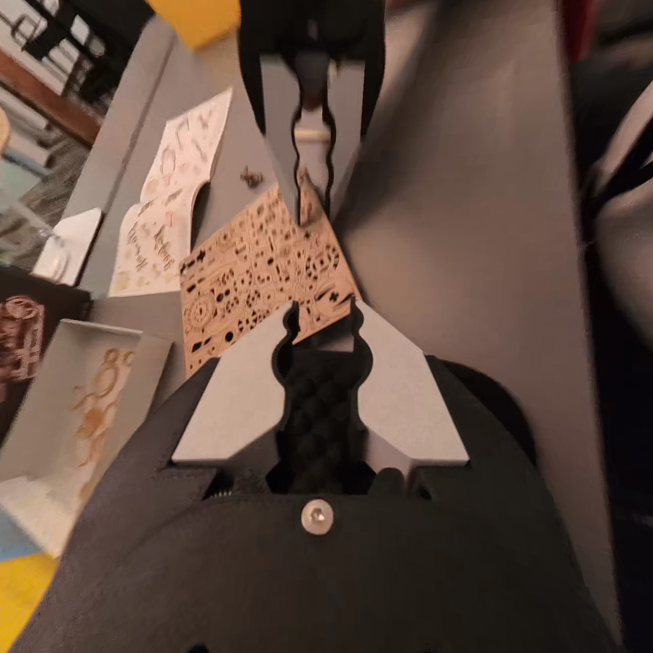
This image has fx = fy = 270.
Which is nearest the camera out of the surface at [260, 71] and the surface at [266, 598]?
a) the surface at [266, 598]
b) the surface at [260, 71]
a)
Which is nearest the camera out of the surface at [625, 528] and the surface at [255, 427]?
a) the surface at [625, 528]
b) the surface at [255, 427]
b)
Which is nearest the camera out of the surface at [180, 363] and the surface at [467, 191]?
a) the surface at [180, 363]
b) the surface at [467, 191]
b)
